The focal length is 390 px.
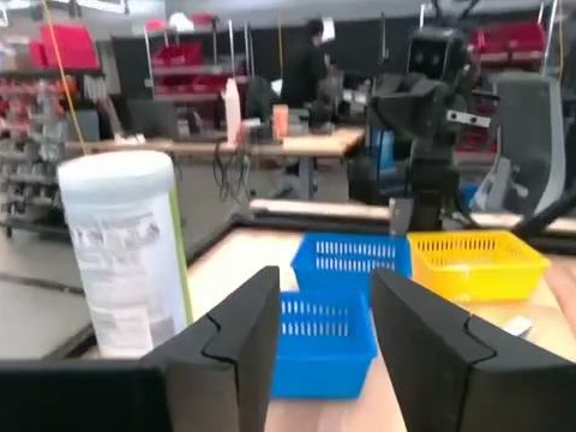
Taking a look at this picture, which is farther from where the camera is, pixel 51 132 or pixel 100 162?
pixel 51 132

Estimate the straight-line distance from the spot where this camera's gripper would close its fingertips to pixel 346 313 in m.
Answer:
0.339

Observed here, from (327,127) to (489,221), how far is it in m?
1.862

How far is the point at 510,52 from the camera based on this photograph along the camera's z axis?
11.874 ft

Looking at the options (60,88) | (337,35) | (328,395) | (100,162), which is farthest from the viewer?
(337,35)

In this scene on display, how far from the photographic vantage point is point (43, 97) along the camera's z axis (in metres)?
2.627

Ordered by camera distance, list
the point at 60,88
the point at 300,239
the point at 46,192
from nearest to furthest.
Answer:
1. the point at 300,239
2. the point at 60,88
3. the point at 46,192

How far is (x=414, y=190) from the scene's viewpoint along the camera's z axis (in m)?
0.651

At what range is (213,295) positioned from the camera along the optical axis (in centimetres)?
54.6

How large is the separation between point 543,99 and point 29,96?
10.213 feet

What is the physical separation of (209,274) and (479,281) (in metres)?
0.383

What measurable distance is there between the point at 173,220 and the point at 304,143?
1837 mm

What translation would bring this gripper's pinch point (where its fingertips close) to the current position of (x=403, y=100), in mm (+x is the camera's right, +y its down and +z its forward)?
(102, -133, 270)

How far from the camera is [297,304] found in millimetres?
433

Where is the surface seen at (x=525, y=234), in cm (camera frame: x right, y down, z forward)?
(38.4, 3.0, 62.0)

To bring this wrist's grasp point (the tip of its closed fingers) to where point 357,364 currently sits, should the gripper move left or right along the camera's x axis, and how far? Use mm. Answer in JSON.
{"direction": "right", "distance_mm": 48}

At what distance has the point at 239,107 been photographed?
2.461 meters

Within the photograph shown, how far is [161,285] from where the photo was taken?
390 millimetres

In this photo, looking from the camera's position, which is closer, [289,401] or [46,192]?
[289,401]

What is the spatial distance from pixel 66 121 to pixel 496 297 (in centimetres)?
283.7

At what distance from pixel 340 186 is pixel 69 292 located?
2351mm

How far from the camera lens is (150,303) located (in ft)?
1.274

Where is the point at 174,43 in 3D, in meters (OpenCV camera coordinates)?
(-1.290, -1.960, 4.434)

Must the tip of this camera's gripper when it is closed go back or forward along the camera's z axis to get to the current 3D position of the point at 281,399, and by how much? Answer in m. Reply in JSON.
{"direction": "forward", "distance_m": 0.252}

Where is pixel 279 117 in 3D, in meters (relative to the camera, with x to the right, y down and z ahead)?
(-0.054, -0.601, 2.370)

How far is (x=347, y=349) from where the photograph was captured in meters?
0.418

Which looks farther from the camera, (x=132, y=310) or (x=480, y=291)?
(x=480, y=291)
